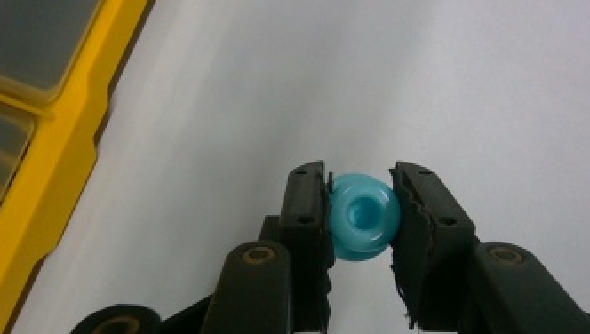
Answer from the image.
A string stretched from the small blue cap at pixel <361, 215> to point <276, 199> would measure 8.9 centimeters.
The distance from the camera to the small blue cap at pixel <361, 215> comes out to 9.6 centimeters.
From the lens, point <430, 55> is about 17.9 centimeters away.
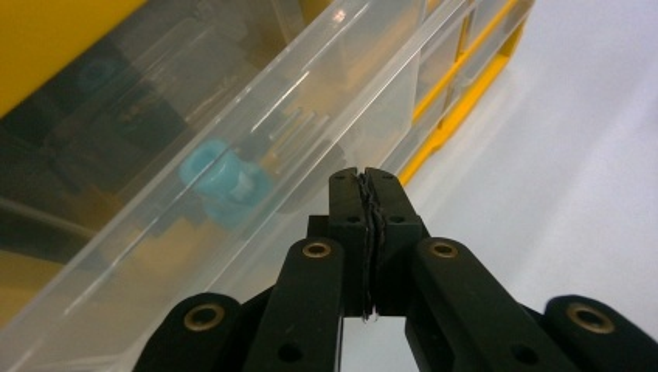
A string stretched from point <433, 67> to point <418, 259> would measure 18.7 centimeters.
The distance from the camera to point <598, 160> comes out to 33.7 centimeters.
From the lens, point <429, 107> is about 26.2 centimeters away.
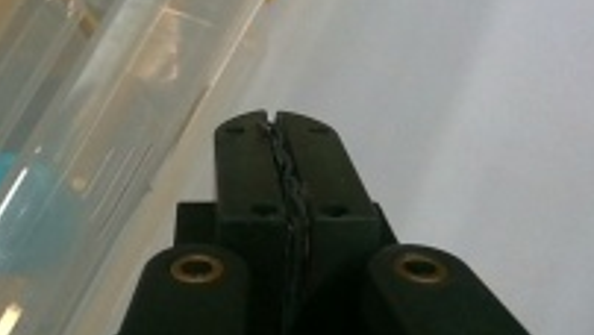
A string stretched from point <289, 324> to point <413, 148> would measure 30.0 centimeters.
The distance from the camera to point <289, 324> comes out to 8.5 centimeters.
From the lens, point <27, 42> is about 18.0 centimeters away.
